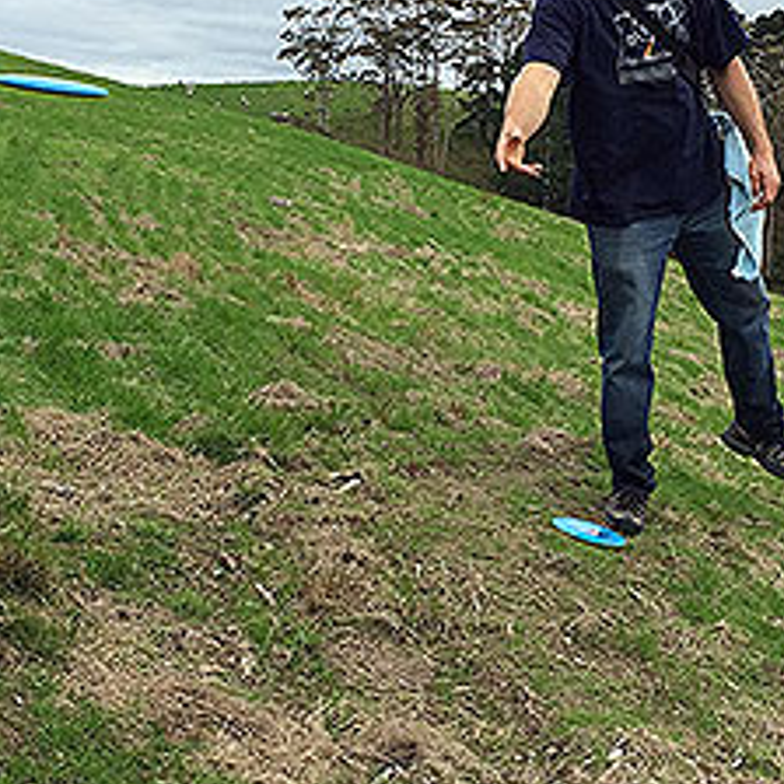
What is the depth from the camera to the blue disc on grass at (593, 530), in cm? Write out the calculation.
Opposite edges: (551, 521), (626, 543)
Real size parallel to the image plane ≈ 35.7 cm
Size in the image = √((626 − 551)² + (543 − 521)²) = 78 px
Focal length ≈ 1290 px
Depth = focal length × real size / size in the image = 1290 × 35.7 / 78 = 590.4 cm
